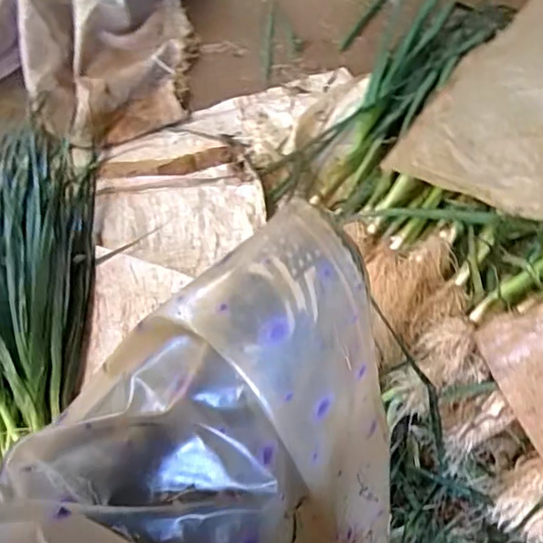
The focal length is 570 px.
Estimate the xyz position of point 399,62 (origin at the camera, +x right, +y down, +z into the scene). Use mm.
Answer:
(223, -347, 1015)

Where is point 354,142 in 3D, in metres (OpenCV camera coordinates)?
(0.142, -0.209, 0.981)

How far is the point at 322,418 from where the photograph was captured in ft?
1.447

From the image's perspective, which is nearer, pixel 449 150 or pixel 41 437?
pixel 41 437

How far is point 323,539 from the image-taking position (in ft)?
1.696

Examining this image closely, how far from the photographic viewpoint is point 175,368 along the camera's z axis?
0.422 m

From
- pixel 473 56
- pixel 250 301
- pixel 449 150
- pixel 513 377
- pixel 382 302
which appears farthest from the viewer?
pixel 473 56

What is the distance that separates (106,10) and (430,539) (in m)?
1.052

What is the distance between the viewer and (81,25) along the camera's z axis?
3.729 ft

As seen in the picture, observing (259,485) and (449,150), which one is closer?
(259,485)

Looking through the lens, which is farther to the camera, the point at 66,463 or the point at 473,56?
the point at 473,56

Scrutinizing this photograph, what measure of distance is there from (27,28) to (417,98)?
2.347 ft

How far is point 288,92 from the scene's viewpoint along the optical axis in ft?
3.641

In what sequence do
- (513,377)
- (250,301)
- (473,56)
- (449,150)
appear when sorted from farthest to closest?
(473,56) → (449,150) → (513,377) → (250,301)

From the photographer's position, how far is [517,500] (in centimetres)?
60.3

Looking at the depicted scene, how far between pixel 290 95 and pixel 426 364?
63.4 centimetres

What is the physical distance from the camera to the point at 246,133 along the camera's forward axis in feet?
3.518

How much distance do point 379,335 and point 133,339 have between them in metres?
0.392

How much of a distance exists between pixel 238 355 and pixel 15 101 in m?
0.917

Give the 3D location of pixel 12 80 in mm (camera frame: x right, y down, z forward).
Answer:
(-470, -338, 1145)

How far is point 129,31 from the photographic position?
3.787ft

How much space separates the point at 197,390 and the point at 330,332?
0.356 ft

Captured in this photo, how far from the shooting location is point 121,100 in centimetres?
110.9
